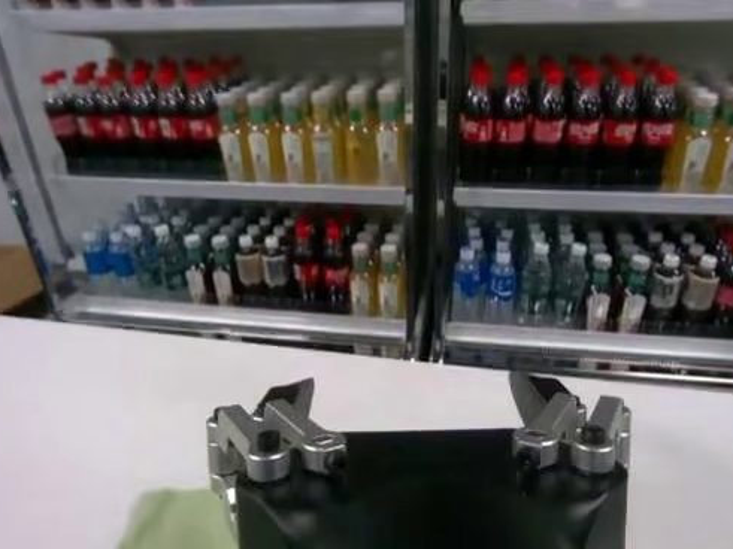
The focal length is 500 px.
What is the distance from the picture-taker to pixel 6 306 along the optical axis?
2052 mm

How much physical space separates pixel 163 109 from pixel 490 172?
2.456 feet

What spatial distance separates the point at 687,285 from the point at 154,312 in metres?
1.268

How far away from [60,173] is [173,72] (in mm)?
394

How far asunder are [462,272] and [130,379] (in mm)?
826

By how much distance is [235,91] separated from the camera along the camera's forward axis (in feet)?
3.743

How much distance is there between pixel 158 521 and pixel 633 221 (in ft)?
4.105

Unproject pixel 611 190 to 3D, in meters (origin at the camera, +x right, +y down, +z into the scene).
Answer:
(0.509, -0.175, 0.992)

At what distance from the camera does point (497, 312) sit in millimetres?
1143

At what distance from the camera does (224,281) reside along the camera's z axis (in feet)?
4.229

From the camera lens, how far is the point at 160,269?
1330 mm

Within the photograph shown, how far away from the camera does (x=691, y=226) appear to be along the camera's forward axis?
3.781ft

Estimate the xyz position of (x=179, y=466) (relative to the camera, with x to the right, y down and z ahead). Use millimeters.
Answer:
(-118, 122, 321)

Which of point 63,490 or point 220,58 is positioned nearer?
point 63,490

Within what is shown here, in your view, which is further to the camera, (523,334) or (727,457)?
(523,334)

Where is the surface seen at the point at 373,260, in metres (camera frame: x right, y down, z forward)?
(0.020, -0.034, 1.205)

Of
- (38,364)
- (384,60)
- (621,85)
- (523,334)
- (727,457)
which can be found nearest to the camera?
(727,457)

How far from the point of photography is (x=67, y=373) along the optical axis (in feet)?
1.360

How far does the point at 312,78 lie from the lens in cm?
123.4

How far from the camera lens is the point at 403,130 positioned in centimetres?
106.1

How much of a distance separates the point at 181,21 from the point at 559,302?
100.8 cm

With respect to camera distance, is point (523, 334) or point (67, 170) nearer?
point (523, 334)

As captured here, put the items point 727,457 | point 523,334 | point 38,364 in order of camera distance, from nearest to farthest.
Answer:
point 727,457
point 38,364
point 523,334
